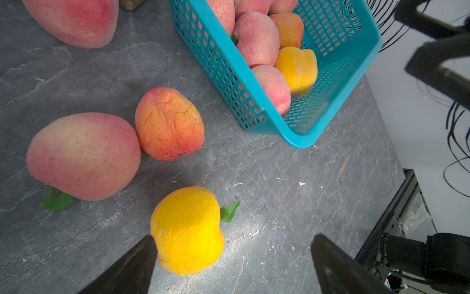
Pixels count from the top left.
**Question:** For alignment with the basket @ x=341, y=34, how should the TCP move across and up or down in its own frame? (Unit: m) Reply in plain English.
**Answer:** Aligning the claw with the basket @ x=341, y=34 in the gripper frame takes 0.229 metres to the right and 0.134 metres up.

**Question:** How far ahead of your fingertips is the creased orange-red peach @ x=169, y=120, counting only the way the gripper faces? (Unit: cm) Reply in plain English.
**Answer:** In the gripper's forward direction, the gap from the tips to the creased orange-red peach @ x=169, y=120 measures 8.8 centimetres.

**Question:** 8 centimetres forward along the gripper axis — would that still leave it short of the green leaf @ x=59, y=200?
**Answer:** no

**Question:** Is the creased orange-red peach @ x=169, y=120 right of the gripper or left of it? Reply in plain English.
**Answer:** The creased orange-red peach @ x=169, y=120 lies to the gripper's left.

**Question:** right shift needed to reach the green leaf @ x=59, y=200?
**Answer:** no

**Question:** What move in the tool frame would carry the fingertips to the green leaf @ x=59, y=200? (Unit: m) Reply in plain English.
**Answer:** Measured from the fingertips in the tool frame, the green leaf @ x=59, y=200 lies 0.161 metres to the left, 0.020 metres down and 0.053 metres forward.

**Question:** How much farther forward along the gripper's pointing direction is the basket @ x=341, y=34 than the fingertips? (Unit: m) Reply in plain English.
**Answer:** Projected onto the approach axis, the distance from the fingertips to the basket @ x=341, y=34 comes to 0.349 metres.

